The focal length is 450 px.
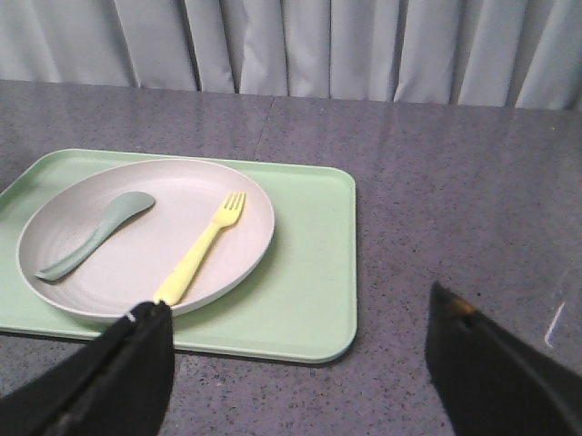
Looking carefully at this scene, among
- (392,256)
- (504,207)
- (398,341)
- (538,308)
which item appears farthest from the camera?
(504,207)

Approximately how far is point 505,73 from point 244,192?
0.463 meters

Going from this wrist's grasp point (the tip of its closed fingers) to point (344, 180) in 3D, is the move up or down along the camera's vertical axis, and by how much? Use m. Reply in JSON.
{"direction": "up", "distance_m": 0.064}

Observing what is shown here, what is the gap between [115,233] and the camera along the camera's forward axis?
0.442 meters

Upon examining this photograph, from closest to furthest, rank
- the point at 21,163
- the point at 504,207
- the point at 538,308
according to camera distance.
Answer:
the point at 538,308, the point at 504,207, the point at 21,163

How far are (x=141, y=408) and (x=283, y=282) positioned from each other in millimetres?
304

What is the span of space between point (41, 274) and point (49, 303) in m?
0.048

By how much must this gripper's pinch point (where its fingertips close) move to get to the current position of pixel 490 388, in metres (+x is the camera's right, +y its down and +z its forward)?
(0.034, 0.001, -0.034)

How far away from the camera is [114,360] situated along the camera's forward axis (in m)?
0.085

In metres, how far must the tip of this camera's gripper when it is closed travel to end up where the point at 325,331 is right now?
0.249

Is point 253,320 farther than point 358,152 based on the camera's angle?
No

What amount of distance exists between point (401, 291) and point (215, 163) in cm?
24.4

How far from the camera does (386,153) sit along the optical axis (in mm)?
592

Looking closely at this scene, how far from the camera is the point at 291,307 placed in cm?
37.4

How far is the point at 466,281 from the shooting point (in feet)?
1.325

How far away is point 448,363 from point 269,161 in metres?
0.484

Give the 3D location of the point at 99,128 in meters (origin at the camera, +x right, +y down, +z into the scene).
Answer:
(-0.268, -0.113, 0.642)

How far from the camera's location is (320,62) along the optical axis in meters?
0.708

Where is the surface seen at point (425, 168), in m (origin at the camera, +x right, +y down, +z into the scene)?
(0.171, -0.049, 0.560)

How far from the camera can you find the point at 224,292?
14.21 inches

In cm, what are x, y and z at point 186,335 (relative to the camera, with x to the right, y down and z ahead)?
(-7.9, 10.0, 35.1)

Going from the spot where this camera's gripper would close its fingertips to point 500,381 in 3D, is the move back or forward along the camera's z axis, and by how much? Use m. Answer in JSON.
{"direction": "back", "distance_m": 0.037}

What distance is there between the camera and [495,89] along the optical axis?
69.8cm

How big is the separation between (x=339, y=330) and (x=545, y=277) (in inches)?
7.93

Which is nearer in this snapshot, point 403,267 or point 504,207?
point 403,267

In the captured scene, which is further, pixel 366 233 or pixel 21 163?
pixel 21 163

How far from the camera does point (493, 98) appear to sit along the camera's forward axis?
0.706 meters
